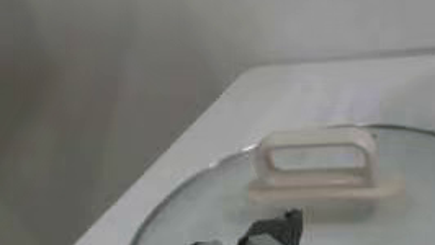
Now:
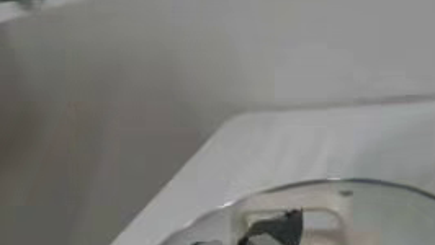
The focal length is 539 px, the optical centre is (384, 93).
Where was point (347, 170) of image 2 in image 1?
[370, 116]
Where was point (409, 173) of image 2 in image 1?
[431, 120]
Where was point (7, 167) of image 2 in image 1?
[27, 120]
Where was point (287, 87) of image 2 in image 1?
[304, 38]
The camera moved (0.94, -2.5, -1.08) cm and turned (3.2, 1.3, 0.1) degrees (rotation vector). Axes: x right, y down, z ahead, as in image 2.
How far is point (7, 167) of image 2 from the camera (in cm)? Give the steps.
In image 1: (27, 120)
Lens distortion: too large to triangulate
Depth by eye ≈ 84.0 cm
